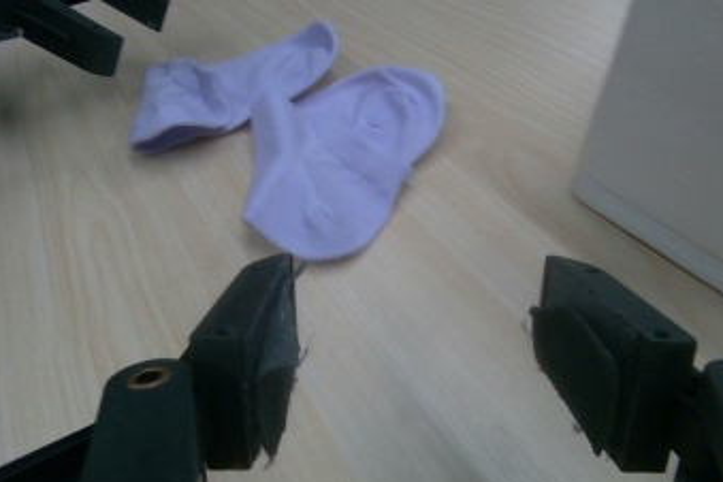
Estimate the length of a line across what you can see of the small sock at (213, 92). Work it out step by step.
Physical span ≈ 11.5 cm
Edge pixels: (138, 114), (333, 58)
Span in the image = sqrt((333 - 138)^2 + (114 - 58)^2) = 203 px
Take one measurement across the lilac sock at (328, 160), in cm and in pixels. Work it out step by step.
Physical span ≈ 7.6 cm
Edge pixels: (255, 154), (410, 168)
Span in the image = sqrt((410 - 255)^2 + (168 - 154)^2) = 156 px
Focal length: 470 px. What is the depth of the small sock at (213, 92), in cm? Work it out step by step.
Distance from the camera = focal length * physical span / span in the image = 470 * 11.5 / 203 = 26.6 cm
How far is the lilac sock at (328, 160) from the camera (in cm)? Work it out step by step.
Distance from the camera = focal length * physical span / span in the image = 470 * 7.6 / 156 = 22.9 cm
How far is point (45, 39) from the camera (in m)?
0.220
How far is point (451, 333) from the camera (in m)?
0.172
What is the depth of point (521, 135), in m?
0.247
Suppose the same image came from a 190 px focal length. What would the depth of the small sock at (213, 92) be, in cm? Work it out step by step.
Distance from the camera = focal length * physical span / span in the image = 190 * 11.5 / 203 = 10.8 cm
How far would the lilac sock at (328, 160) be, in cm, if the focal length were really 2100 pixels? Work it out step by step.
Distance from the camera = focal length * physical span / span in the image = 2100 * 7.6 / 156 = 102.3 cm
